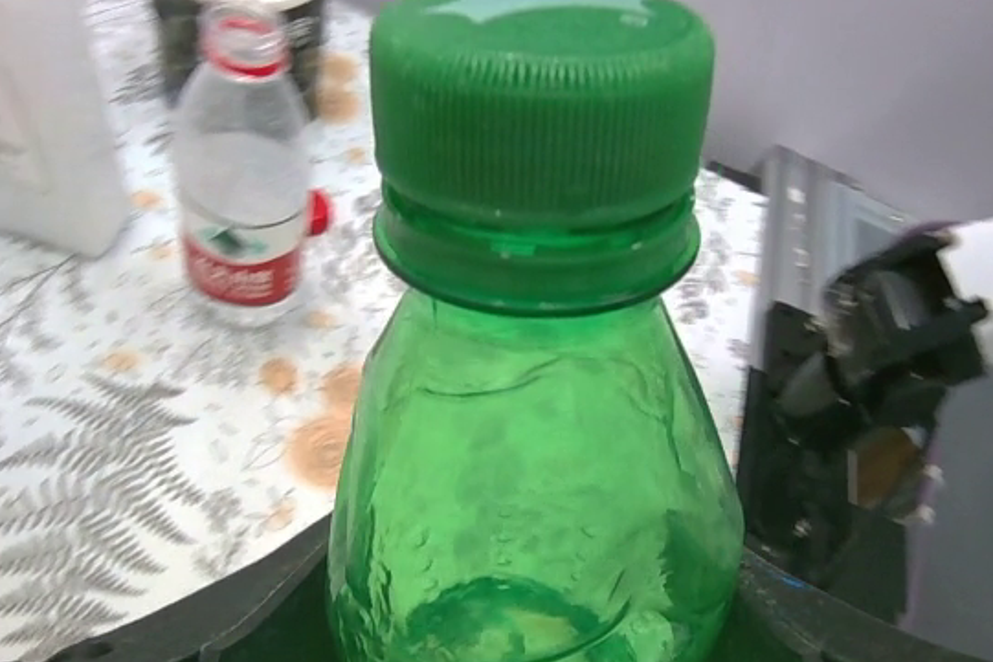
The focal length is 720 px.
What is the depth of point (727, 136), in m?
0.650
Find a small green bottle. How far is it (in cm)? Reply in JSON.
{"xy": [535, 551], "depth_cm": 7.6}
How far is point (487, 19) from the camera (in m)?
0.058
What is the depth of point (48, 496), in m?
0.339
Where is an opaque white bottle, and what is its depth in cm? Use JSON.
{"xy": [37, 175], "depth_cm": 35.1}
